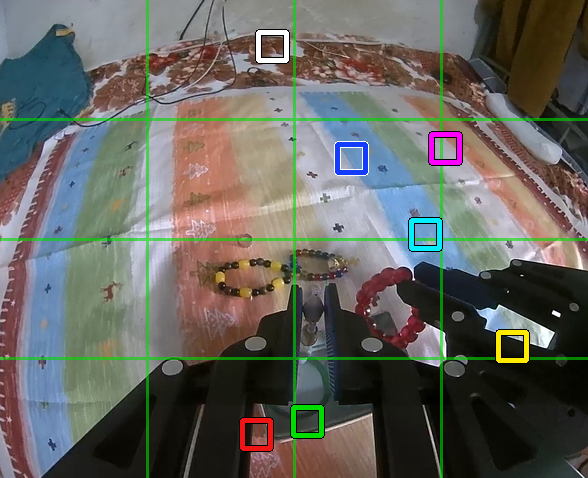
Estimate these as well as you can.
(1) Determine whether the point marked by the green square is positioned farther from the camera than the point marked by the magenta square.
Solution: No.
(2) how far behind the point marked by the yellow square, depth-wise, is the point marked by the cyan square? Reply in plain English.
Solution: From the viewpoint, the point marked by the cyan square is farther than the point marked by the yellow square by approximately 12.0 inches.
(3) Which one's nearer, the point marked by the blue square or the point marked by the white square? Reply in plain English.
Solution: Out of the point marked by the blue square and the point marked by the white square, closest to the camera is the point marked by the blue square.
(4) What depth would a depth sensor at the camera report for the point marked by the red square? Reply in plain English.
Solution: The depth of the point marked by the red square is 8.4 inches.
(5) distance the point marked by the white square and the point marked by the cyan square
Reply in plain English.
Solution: The point marked by the white square and the point marked by the cyan square are 30.7 inches apart.
